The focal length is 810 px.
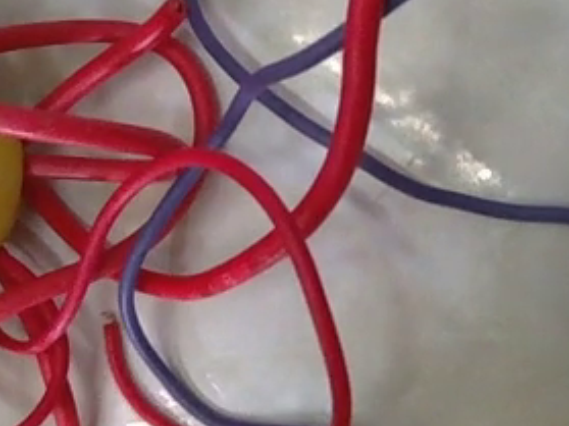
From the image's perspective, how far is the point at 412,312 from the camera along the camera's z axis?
0.298ft

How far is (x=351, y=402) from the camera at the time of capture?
0.093 m

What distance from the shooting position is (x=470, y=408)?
88 mm

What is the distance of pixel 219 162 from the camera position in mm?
85

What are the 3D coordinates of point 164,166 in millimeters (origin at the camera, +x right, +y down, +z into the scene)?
(-13, -5, 87)

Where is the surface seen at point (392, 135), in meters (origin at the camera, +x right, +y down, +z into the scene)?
(0.012, -0.009, 0.092)

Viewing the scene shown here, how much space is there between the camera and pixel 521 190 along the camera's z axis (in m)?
0.086

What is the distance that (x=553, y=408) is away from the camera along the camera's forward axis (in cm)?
8.5

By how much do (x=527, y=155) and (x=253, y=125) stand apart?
3.3cm

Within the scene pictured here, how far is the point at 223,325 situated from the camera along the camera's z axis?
3.92 inches

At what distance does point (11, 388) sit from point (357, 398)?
0.162ft

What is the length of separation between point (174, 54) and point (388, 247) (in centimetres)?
3.5

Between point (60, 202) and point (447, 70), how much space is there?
5.2 cm

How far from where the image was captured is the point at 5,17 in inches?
4.39

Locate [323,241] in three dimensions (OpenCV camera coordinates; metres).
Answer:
(0.005, 0.003, 0.095)

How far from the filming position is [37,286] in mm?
94
